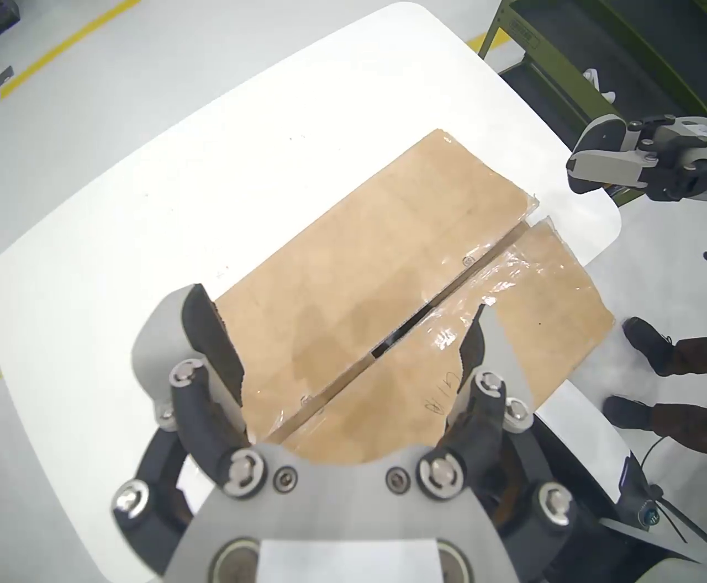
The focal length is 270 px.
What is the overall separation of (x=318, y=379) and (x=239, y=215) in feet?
1.04

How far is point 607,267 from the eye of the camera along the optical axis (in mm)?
1013

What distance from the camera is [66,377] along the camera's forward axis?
378mm

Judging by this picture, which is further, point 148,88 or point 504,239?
point 148,88

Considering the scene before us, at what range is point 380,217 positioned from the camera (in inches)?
9.31

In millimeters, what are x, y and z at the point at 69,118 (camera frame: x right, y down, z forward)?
(-1346, -863, 1153)

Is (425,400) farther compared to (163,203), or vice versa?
(163,203)

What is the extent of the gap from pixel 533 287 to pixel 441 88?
1.379 feet

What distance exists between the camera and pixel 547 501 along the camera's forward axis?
0.201ft

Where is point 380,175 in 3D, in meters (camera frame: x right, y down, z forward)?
(0.034, -0.111, 0.245)

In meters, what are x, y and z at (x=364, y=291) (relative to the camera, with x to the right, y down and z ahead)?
(0.017, -0.003, 0.224)

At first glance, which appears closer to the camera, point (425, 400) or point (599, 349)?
point (425, 400)

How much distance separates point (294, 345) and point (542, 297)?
0.21 metres

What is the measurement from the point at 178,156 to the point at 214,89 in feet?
3.54

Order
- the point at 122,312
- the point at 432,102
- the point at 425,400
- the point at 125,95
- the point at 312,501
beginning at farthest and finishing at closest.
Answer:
the point at 125,95, the point at 432,102, the point at 122,312, the point at 425,400, the point at 312,501

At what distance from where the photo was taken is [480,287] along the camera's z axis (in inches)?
8.80

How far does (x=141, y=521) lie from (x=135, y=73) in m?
1.89

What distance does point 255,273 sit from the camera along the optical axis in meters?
0.23

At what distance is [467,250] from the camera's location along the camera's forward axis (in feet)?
0.72

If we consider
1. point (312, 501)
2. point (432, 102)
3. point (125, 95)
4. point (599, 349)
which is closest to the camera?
point (312, 501)

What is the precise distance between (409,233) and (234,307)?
0.17 m

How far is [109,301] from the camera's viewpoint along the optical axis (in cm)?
39.6

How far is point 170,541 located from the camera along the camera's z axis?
55mm
